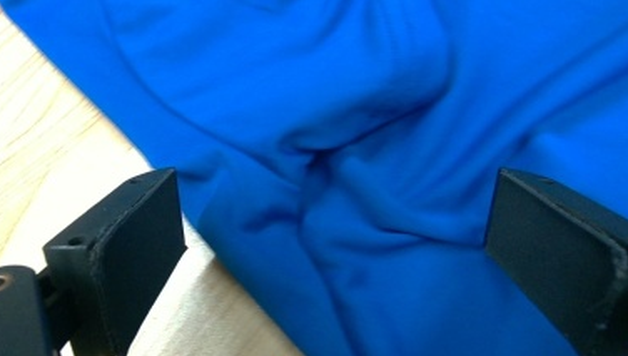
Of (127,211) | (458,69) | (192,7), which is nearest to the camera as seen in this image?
(127,211)

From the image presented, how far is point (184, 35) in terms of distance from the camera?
142mm

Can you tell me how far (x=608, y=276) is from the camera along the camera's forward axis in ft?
0.21

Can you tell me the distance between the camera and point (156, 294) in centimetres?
8.3

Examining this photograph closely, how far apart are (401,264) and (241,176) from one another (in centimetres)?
5.1

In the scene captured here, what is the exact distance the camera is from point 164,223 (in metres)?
0.09

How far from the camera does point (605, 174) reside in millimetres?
103

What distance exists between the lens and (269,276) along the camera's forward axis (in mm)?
106

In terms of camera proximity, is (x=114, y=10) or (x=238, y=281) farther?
(x=114, y=10)

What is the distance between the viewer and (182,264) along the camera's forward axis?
0.11m

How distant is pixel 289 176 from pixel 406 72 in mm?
54

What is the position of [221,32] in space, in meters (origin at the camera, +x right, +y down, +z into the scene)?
(-0.037, -0.057, 0.143)

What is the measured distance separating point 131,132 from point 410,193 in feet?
0.33

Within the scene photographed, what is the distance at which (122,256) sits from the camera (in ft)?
0.23

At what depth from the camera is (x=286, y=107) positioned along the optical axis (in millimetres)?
118

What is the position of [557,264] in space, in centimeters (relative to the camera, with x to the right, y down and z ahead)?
(5.0, 1.8, 7.5)

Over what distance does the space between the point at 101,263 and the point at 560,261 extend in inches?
3.49

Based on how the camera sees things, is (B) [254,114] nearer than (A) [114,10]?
Yes

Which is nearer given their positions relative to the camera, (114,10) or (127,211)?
(127,211)

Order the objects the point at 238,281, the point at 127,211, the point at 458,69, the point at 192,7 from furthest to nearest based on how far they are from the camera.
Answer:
1. the point at 192,7
2. the point at 458,69
3. the point at 238,281
4. the point at 127,211

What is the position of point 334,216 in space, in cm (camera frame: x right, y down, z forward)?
(0.6, 1.1, 10.3)

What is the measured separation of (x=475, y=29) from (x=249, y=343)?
13.0 centimetres
